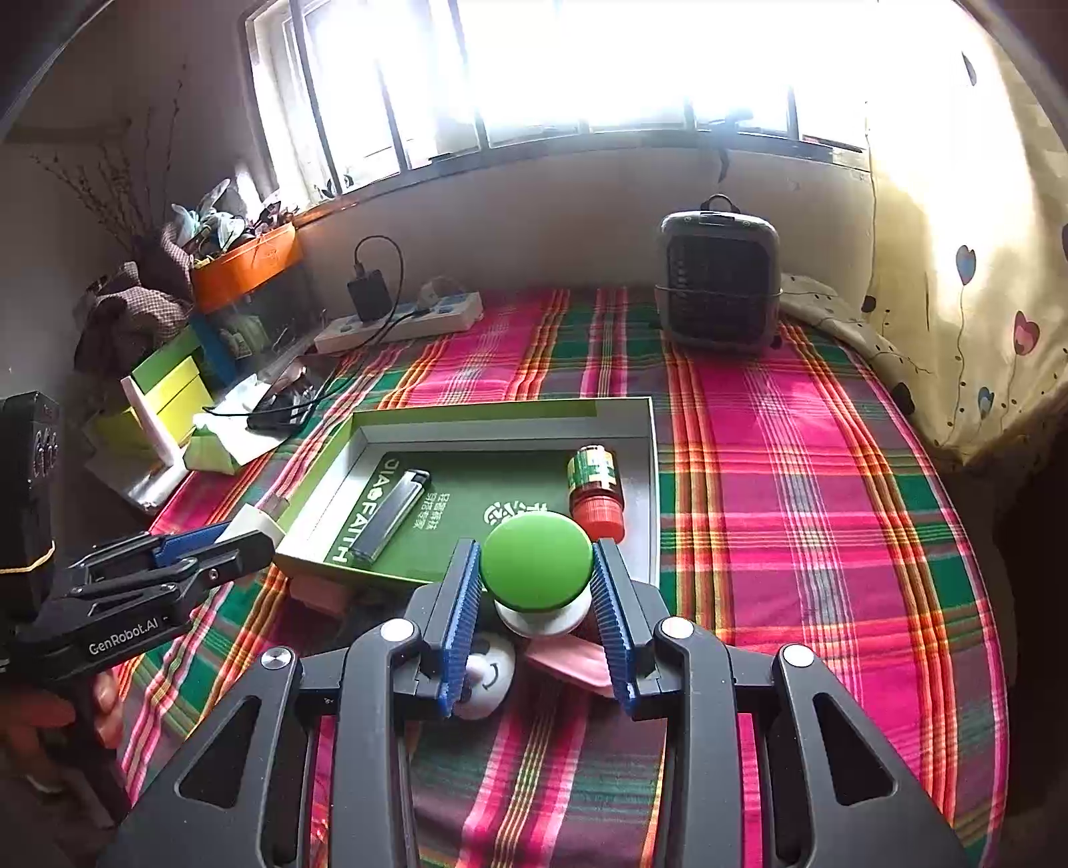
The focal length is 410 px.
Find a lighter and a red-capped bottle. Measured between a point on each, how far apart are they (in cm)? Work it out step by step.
Lighter: pixel (394, 514), depth: about 26.3 cm
Red-capped bottle: pixel (597, 491), depth: about 21.9 cm
Gap in the image plane: about 12.9 cm
Depth gap = 26.3 - 21.9 = 4.4 cm
Total distance = sqrt(gap in the image plane^2 + depth gap^2) = sqrt(12.9^2 + 4.4^2) = 13.6 cm
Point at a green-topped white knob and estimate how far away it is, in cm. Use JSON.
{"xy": [537, 563], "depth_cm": 11.4}
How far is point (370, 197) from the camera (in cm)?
53.7
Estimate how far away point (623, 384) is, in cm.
34.5
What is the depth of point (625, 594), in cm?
9.0
